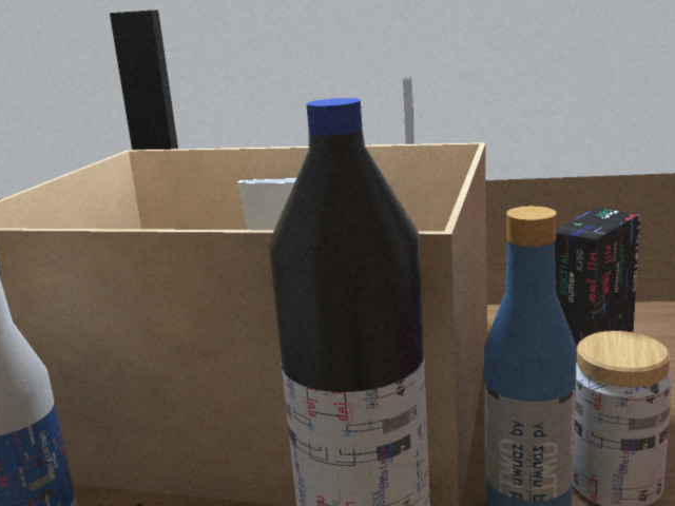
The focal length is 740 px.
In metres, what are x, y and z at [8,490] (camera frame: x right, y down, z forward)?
(-0.215, 0.156, 0.493)

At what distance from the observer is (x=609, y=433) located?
0.512 meters

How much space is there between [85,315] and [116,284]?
40 mm

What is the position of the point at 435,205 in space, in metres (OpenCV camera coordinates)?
(0.101, -0.050, 0.768)

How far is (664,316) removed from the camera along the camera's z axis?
835mm

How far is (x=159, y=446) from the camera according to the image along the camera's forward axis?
22.96 inches

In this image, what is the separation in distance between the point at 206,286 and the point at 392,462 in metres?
0.182

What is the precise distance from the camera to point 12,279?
1.856ft

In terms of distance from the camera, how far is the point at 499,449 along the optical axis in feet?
1.615

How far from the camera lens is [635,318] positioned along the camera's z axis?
0.836 meters

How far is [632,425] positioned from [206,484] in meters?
0.322

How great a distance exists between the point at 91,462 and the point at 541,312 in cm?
38.2

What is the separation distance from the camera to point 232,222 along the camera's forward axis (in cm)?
83.5

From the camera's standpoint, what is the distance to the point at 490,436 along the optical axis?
1.633 feet

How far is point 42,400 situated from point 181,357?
9.9cm

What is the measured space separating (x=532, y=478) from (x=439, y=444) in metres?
0.067

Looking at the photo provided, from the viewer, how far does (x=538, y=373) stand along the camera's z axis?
46.1 cm

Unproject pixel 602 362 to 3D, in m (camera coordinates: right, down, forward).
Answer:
(0.183, 0.075, 0.507)
